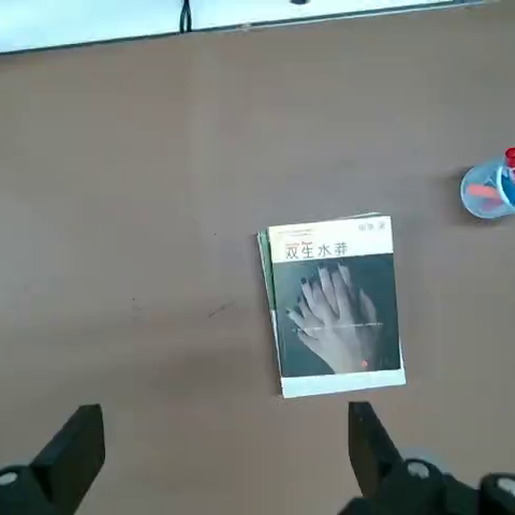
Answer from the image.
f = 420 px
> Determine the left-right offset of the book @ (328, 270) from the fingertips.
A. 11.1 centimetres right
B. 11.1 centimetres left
A.
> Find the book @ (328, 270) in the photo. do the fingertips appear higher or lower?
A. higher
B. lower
B.
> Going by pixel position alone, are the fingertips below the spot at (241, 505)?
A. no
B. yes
A.
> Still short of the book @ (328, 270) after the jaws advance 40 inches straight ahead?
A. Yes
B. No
B.
